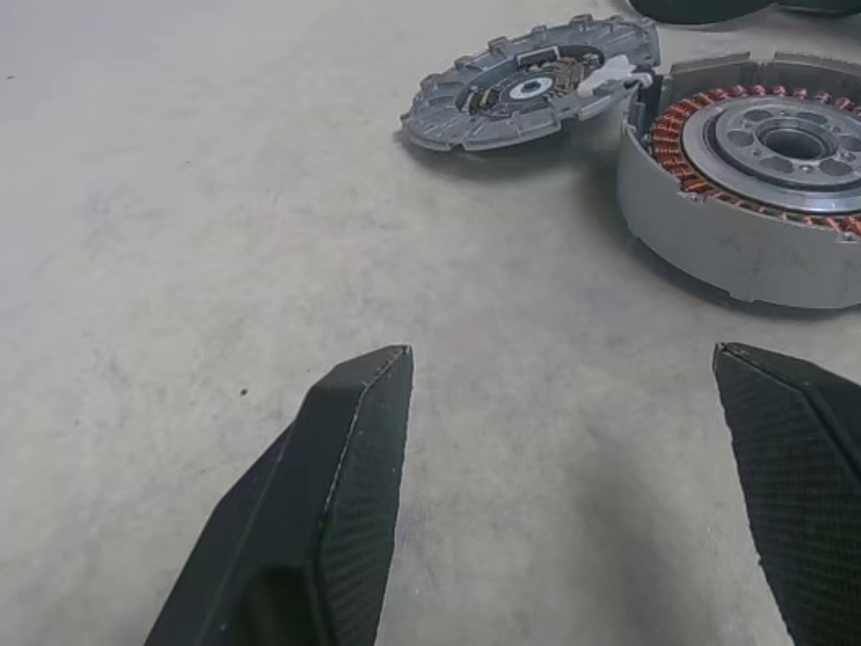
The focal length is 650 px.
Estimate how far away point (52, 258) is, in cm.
17.8
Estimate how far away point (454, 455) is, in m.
0.13
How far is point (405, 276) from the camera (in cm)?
16.7
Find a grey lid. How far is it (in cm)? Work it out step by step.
Position in the image: (504, 95)
Endpoints: (402, 121), (657, 47)
Span in pixels = √((657 − 402)² + (121 − 47)²) = 266 px
Real span ≈ 8.7 cm
Distance = focal length × real span / span in pixels = 650 × 8.7 / 266 = 21.3 cm
